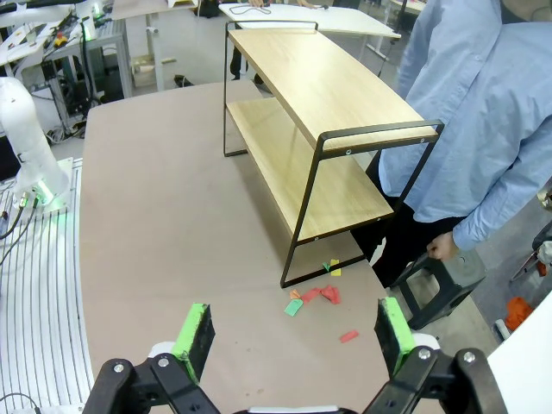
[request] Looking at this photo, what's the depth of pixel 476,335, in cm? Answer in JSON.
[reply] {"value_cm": 138.9}
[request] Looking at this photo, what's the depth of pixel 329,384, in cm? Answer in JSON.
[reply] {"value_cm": 48.6}
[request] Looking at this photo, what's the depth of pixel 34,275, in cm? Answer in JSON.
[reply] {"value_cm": 66.3}
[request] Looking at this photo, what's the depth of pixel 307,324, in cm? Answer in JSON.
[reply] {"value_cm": 55.4}
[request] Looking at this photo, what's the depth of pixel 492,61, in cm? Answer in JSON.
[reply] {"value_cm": 40.7}
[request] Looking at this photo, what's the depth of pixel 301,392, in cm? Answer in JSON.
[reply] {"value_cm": 47.3}
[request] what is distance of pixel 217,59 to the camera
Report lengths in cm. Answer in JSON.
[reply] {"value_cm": 288.1}
